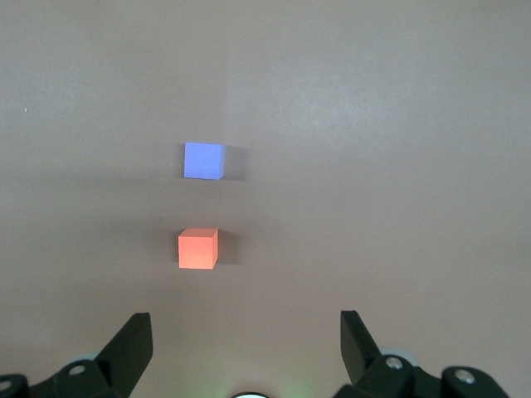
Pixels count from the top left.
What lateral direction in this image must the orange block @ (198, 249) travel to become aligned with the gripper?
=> right
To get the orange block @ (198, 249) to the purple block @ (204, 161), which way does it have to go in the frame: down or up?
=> up
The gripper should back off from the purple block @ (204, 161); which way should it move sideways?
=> right
